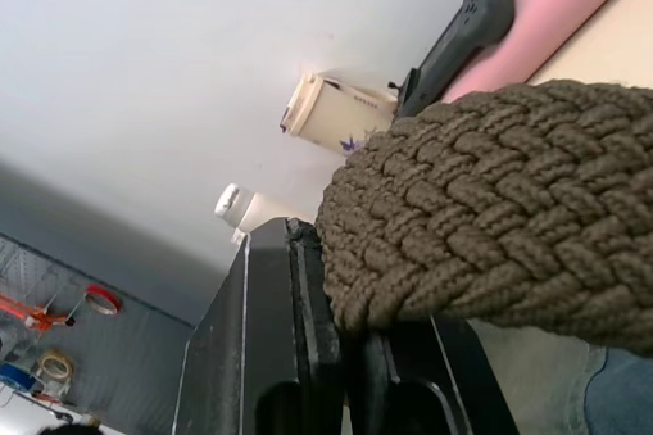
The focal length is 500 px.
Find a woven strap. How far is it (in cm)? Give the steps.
Position in the image: (521, 205)
Edge pixels: (506, 325), (532, 86)
Apparent size = √((532 − 506)² + (325 − 86)²) = 240 px
Real size ≈ 3.1 cm
Depth = focal length × real size ÷ apparent size = 500 × 3.1 ÷ 240 = 6.5 cm
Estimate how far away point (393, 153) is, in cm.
7.0
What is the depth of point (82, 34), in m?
0.815
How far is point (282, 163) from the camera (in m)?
0.864
